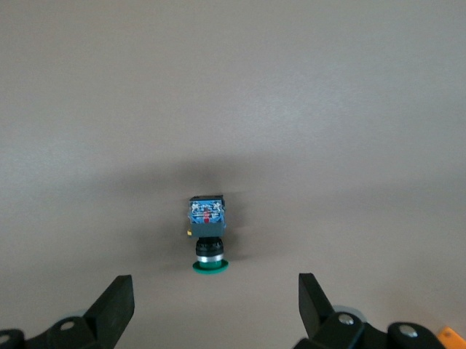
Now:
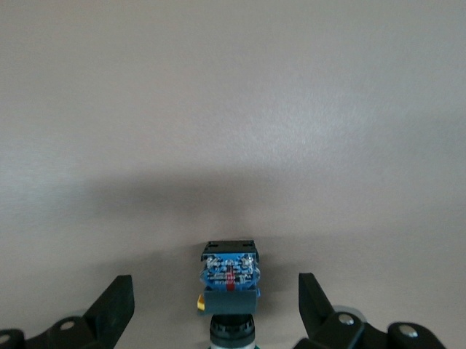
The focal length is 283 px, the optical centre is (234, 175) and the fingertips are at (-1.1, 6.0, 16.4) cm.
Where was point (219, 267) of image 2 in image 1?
[199, 209]
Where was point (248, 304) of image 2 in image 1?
[217, 230]
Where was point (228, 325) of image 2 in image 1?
[206, 243]
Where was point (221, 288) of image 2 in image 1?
[201, 221]
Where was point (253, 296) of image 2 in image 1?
[220, 226]
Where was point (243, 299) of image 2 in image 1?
[214, 227]
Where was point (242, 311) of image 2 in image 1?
[214, 235]
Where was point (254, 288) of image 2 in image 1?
[221, 221]
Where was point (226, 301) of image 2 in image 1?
[204, 229]
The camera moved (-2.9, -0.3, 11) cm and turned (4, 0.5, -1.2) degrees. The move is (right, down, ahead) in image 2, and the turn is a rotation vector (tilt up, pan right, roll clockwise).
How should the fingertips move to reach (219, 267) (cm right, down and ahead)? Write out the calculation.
In image 1: (199, 209)
Lens distortion: small
With the camera's turn undone = (199, 209) rotated by (-4, -0.5, 1.2) degrees = (195, 229)
Disparity in y = 229 - 267 = -38 px
Pixels from centre = 229 - 175 = 54 px
Depth = (focal length * move down - pixels from centre * move ahead) / disparity = (283 * (-0.3) - 54 * 11) / (-38) = (-84.9 - 594) / (-38) = -678.9 / (-38) = 17.9 cm
Right of the camera = (x - centre x) * depth / focal length = (219 - 234) * 17.9 / 283 = -0.9 cm
Down from the camera = (y - centre y) * depth / focal length = (267 - 175) * 17.9 / 283 = 5.8 cm
From the fingertips = (right, down, depth) - fingertips = (-0.9, 5.8, 17.9) - (-1.1, 6.0, 16.4) = (0.2, -0.2, 1.5) cm
Between the fingers? no
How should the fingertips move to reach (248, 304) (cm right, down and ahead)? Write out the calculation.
In image 1: (217, 230)
Lens distortion: small
With the camera's turn undone = (217, 230) rotated by (-4, -0.5, 1.2) degrees = (213, 250)
Disparity in y = 250 - 304 = -54 px
Pixels from centre = 250 - 175 = 75 px
Depth = (focal length * move down - pixels from centre * move ahead) / disparity = (283 * (-0.3) - 75 * 11) / (-54) = (-84.9 - 825) / (-54) = -909.9 / (-54) = 16.8 cm
Right of the camera = (x - centre x) * depth / focal length = (248 - 234) * 16.8 / 283 = 0.8 cm
Down from the camera = (y - centre y) * depth / focal length = (304 - 175) * 16.8 / 283 = 7.7 cm
From the fingertips = (right, down, depth) - fingertips = (0.8, 7.7, 16.8) - (-1.1, 6.0, 16.4) = (1.9, 1.7, 0.4) cm
Between the fingers? no
